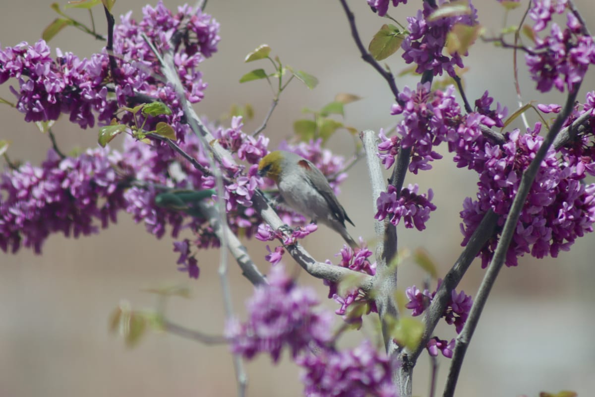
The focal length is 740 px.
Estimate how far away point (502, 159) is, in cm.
67.9
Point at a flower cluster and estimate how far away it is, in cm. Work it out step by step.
Position in the image: (279, 320)
Opposite edges: (228, 337), (328, 313)
Size in pixels = √((328 − 228)² + (337 − 313)²) = 103 px
Real size ≈ 7.4 cm
Distance = focal length × real size / size in pixels = 740 × 7.4 / 103 = 53.2 cm
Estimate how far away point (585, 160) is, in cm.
69.1
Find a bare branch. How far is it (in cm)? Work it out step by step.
Position in the image: (193, 334)
Opposite edges: (163, 325), (228, 342)
Size in pixels = √((228 − 163)² + (342 − 325)²) = 67 px
Real size ≈ 5.1 cm
Distance = focal length × real size / size in pixels = 740 × 5.1 / 67 = 56.3 cm
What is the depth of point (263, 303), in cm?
52.9
